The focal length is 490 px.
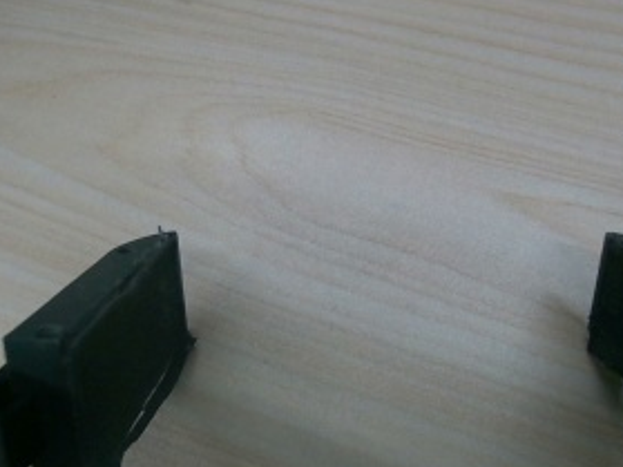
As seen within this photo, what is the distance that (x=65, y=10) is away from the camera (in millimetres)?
154

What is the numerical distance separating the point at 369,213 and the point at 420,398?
0.043 m

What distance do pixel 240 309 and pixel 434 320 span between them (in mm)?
41

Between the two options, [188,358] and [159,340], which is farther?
[188,358]

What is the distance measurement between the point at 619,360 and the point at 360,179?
0.066 meters

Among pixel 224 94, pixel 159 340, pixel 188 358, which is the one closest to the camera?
pixel 159 340

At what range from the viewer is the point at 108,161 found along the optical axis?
4.93 inches

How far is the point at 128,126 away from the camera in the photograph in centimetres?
13.1

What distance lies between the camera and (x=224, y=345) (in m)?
0.102

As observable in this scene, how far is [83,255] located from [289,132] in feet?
0.187

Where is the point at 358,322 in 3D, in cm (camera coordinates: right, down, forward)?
(1.0, 1.9, 10.2)

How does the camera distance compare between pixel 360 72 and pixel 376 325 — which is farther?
pixel 360 72

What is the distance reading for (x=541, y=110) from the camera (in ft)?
0.412

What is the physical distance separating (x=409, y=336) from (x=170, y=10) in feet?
0.401

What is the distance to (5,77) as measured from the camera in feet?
0.464

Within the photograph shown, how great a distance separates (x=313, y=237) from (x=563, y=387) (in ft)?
0.199

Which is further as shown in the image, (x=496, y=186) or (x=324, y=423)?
(x=496, y=186)

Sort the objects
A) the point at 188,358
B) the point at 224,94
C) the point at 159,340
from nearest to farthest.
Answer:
1. the point at 159,340
2. the point at 188,358
3. the point at 224,94

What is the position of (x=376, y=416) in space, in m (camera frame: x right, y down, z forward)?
(0.013, 0.035, 0.093)

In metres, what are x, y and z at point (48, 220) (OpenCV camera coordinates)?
(-0.062, -0.003, 0.118)

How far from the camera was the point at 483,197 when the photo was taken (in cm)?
11.4

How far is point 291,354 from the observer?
0.328ft

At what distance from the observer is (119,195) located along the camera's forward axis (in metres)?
0.121
